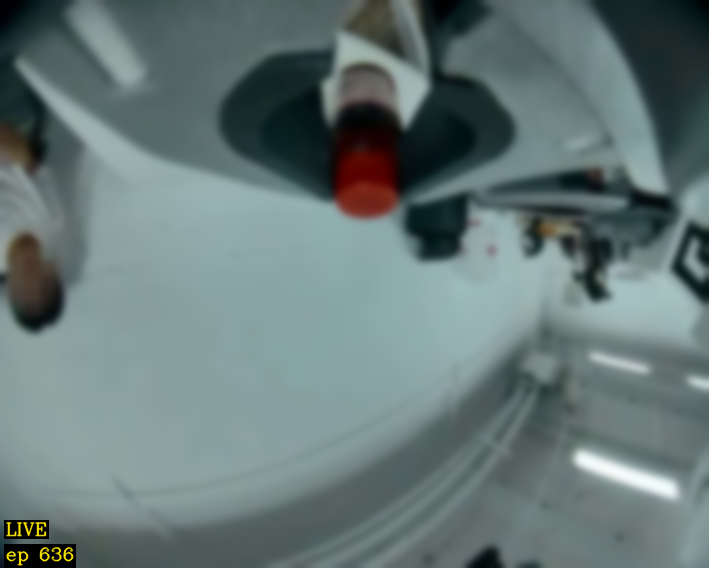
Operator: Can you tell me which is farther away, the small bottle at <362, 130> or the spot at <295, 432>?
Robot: the spot at <295, 432>
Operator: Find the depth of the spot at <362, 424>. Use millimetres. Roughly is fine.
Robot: about 1072 mm
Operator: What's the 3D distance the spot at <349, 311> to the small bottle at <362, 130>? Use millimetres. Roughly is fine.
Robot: about 891 mm
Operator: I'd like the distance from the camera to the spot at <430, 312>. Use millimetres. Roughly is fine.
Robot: about 1288 mm
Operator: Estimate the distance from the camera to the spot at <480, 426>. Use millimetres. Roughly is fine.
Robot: about 2184 mm
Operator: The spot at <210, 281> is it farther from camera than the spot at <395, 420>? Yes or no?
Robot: no
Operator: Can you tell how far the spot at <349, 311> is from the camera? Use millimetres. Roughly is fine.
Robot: about 965 mm
